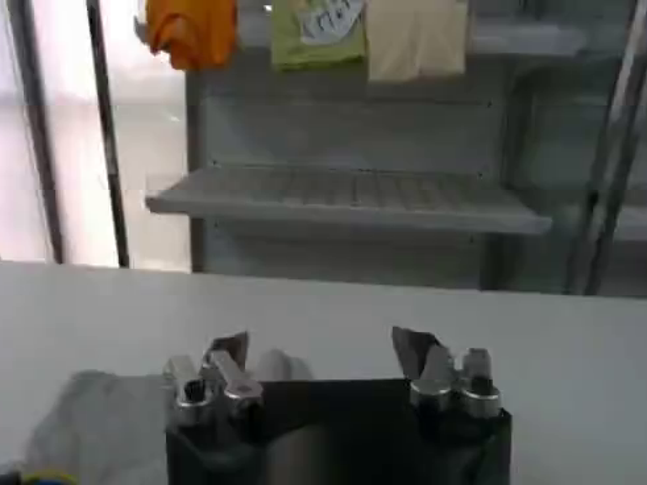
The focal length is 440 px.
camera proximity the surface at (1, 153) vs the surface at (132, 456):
the surface at (132, 456)
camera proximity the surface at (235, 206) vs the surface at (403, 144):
the surface at (235, 206)
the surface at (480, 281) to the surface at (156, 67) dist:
4.1 feet
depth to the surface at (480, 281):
4.4 feet
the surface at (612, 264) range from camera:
4.2 feet
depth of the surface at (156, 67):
4.7 feet
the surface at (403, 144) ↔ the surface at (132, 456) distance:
3.8 feet
